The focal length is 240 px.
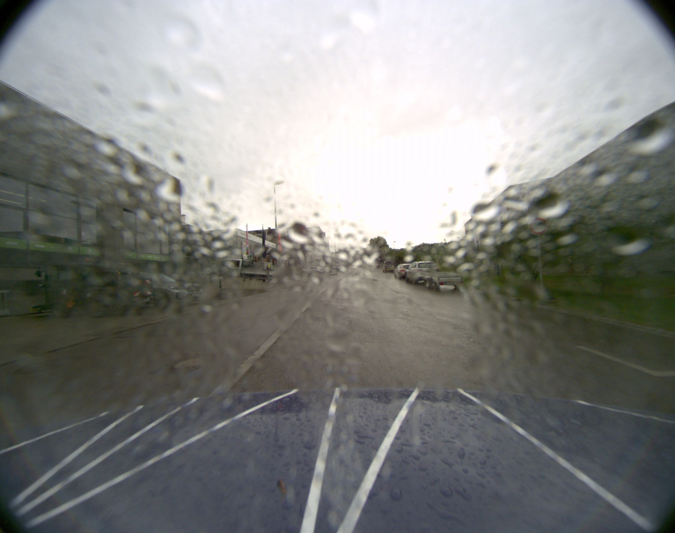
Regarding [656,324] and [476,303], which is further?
[476,303]

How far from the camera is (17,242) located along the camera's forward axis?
947 centimetres

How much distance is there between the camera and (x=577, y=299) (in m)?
9.02

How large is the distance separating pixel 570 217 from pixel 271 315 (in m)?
11.0

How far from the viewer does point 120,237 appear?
13401 mm

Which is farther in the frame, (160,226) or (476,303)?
(160,226)

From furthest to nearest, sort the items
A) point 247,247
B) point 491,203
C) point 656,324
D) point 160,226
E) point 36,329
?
point 491,203, point 247,247, point 160,226, point 36,329, point 656,324

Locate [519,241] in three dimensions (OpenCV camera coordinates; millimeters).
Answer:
(8077, -1213, 10584)

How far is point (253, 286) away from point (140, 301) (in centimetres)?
889

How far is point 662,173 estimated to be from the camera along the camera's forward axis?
11.2 metres

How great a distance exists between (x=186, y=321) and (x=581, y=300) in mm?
13942

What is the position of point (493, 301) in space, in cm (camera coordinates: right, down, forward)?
(626, 131, 957)

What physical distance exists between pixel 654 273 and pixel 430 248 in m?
10.7

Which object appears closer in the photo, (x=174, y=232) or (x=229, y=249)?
(x=174, y=232)

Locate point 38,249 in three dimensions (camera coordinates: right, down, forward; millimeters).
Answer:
(-12766, -840, 10078)

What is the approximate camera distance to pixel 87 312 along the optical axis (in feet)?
27.7

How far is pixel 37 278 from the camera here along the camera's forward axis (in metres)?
8.43

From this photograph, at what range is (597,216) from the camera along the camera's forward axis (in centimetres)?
762

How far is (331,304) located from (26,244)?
1275cm

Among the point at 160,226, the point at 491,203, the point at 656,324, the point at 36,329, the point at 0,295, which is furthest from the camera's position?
the point at 491,203

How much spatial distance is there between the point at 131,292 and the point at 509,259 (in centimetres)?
1509

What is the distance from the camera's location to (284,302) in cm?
1111

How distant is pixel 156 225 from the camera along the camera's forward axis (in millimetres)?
17951
